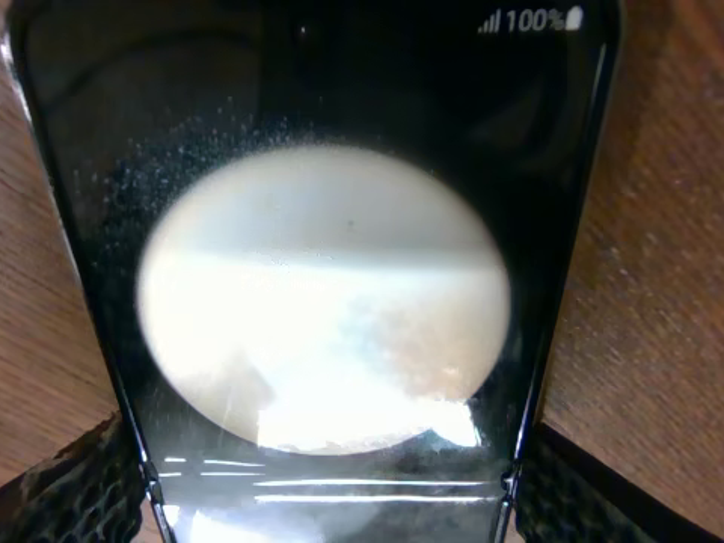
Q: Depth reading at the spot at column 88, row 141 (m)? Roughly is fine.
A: The spot at column 88, row 141 appears at a camera distance of 0.06 metres.
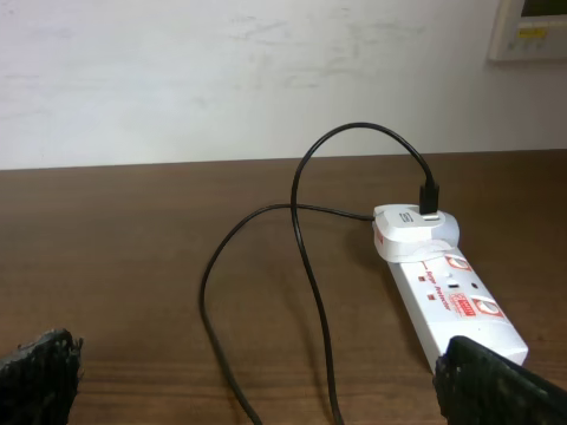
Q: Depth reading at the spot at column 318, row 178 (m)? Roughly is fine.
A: The spot at column 318, row 178 appears at a camera distance of 0.56 metres.
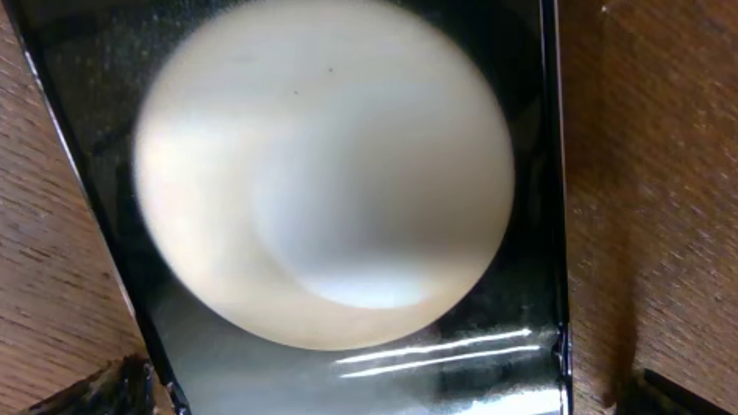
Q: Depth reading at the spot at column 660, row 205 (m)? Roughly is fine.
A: The spot at column 660, row 205 appears at a camera distance of 0.08 metres.
